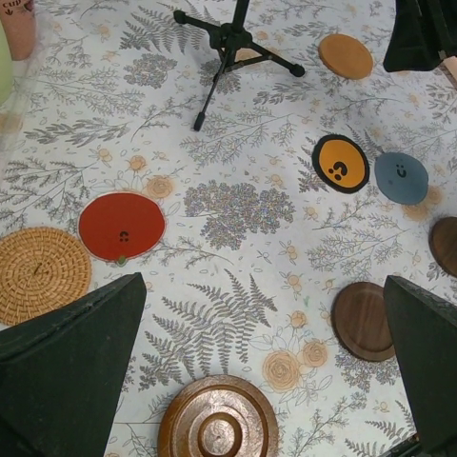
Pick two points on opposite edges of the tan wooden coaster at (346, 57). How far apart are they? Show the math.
Real span ≈ 9.2 cm
Edges: (320, 43), (372, 69)
Span in the image = sqrt((372 - 320)^2 + (69 - 43)^2) = 58 px
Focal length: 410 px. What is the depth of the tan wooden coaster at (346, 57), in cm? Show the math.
Depth = focal length * real span / span in the image = 410 * 9.2 / 58 = 65.0 cm
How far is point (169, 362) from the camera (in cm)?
38.9
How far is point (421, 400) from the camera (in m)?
0.114
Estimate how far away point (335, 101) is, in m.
0.597
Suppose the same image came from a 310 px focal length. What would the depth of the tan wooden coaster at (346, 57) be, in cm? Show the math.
Depth = focal length * real span / span in the image = 310 * 9.2 / 58 = 49.2 cm
